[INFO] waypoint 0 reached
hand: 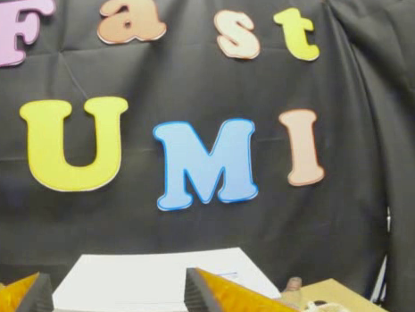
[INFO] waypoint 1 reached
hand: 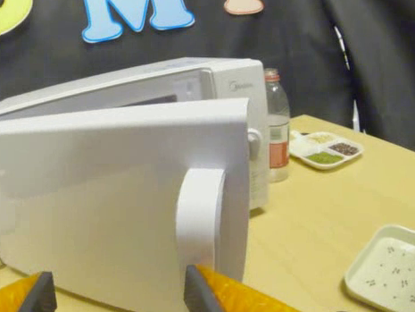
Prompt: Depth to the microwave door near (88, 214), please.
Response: Approximately 214 mm

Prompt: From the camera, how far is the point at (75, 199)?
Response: Approximately 210 mm

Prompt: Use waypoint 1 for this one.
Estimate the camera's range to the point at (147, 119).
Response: Approximately 166 mm

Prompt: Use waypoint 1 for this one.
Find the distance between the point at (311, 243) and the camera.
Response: Approximately 414 mm

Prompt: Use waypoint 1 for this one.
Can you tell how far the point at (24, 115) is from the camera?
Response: Approximately 301 mm

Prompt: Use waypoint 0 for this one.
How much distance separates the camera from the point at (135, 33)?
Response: Approximately 1004 mm

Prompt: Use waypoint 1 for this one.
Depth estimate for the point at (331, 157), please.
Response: Approximately 652 mm

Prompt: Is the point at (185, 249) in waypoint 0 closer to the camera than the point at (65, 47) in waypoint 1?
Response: No

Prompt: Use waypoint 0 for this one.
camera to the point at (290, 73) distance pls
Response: Approximately 1194 mm

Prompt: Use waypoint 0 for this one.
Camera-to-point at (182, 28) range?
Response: Approximately 1070 mm

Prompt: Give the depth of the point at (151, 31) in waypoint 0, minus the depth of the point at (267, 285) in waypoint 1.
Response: 683 mm

